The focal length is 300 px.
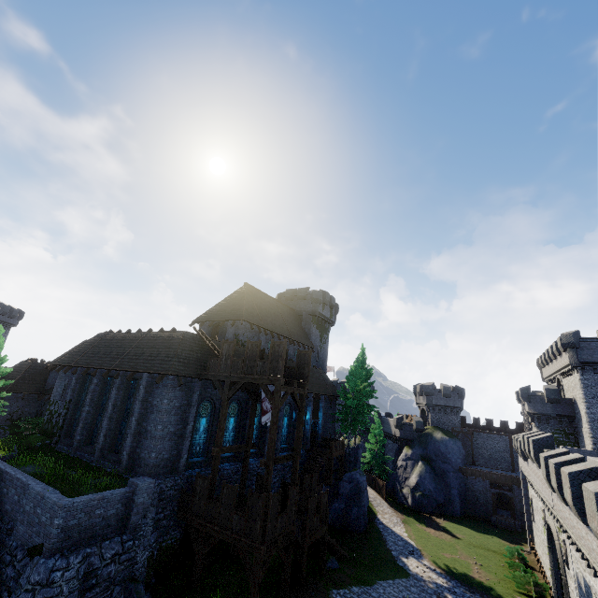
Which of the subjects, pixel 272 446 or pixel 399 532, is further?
pixel 399 532

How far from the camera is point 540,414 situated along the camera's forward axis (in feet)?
129

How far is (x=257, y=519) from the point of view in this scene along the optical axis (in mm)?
15211

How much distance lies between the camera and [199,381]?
2041cm

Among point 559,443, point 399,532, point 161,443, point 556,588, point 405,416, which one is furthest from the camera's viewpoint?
point 405,416

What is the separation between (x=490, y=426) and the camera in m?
49.6

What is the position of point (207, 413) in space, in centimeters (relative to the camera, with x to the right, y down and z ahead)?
(-655, 822, 2148)

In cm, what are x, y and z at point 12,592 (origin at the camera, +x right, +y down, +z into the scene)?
(-1161, 1192, 1212)

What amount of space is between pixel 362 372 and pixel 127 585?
108 ft

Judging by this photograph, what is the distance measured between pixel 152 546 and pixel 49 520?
5361 mm

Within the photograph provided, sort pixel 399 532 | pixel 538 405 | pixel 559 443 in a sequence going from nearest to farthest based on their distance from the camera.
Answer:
pixel 399 532 < pixel 559 443 < pixel 538 405

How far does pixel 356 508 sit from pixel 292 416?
1231 cm

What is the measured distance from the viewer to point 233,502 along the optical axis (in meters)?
16.1

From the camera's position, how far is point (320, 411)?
36.0m

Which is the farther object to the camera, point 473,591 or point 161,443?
point 473,591

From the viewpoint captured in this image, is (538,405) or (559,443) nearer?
(559,443)

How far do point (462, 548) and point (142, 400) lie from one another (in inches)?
1397

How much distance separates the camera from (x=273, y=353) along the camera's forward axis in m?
17.9

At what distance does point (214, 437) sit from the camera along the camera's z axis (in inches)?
854

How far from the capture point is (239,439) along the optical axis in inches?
945

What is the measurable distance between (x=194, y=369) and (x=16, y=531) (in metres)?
10.8

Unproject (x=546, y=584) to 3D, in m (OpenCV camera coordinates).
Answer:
(19.95, 23.05, 24.14)

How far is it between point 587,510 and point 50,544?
806 inches
